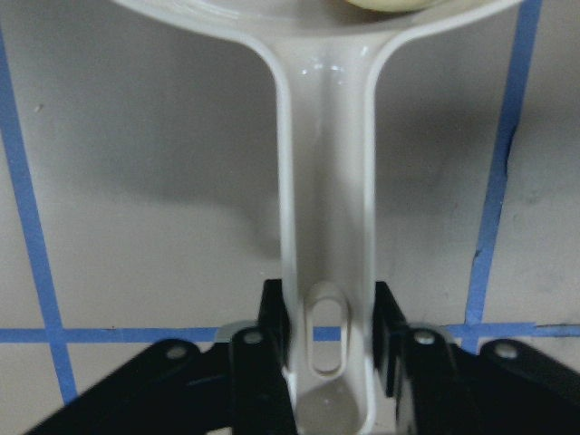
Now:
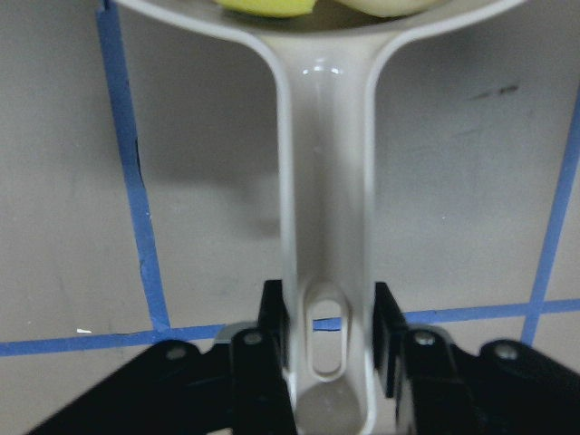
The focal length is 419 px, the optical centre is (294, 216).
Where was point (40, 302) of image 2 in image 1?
hidden
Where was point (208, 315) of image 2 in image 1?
[539, 311]
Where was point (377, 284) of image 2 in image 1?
on the gripper
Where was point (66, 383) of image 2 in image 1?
hidden
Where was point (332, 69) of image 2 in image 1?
moved
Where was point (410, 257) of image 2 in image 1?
out of view
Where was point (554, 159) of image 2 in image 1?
out of view
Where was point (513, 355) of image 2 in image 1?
on the gripper
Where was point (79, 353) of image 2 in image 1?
hidden
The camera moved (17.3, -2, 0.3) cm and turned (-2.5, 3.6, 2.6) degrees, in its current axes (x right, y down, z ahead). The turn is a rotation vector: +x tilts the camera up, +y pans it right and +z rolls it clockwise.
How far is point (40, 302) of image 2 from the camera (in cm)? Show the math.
Match in image 1: hidden, so can't triangulate
Depth ≈ 22.7 cm
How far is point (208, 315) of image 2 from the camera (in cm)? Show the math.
Match in image 1: (539, 311)
Lens distortion: small
Corrected for the turn = (539, 311) rotated by (2.5, -3.6, -2.6) degrees = (507, 279)
Shift in x = 507 − 208 = 299 px
Pixels from centre = 507 − 294 = 213 px
Depth = (focal length × move right − pixels from centre × move ahead) ÷ shift = (419 × 17.3 − 213 × 0.3) ÷ 299 = (7248.7 − 63.9) ÷ 299 = 7184.8 ÷ 299 = 24.0 cm
